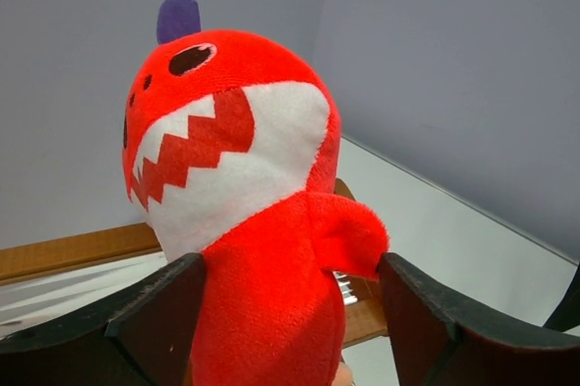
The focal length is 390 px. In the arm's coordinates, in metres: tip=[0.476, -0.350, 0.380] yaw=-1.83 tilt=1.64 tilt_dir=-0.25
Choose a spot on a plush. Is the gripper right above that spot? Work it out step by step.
Plush: pixel (234, 123)
Where the gripper would land: (290, 258)
Gap right in the picture ≈ -0.026 m
Gap up in the picture ≈ 0.039 m
Picture right, in the arm's axes = (cos(yaw), sin(yaw)) = (cos(-1.83), sin(-1.83)) = (-0.256, -0.967)
Picture up, in the arm's axes = (-sin(yaw), cos(yaw)) = (0.967, -0.256)
Move = gap right × picture right + gap up × picture up = -0.026 × (-0.256, -0.967) + 0.039 × (0.967, -0.256) = (0.044, 0.015) m
New position = tip + move = (0.476, -0.350) + (0.044, 0.015) = (0.520, -0.335) m
Distance to move = √(0.044² + 0.015²) = 0.046 m
Lined up (within 0.02 m)? 0.046 ≥ 0.02, so no
